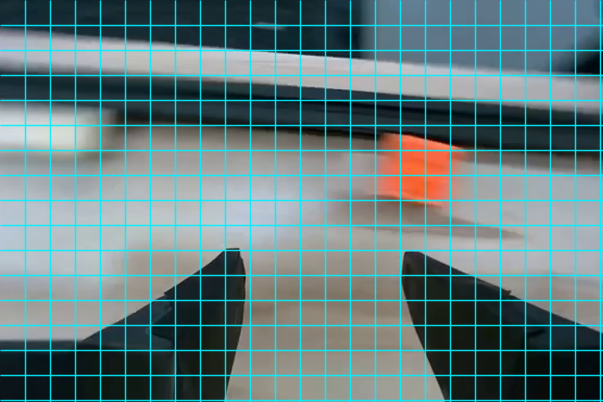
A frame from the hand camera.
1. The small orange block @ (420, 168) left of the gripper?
No.
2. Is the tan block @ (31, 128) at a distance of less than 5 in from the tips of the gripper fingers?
No.
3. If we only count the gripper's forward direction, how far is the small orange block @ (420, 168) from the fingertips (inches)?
Approx. 3.3 in.
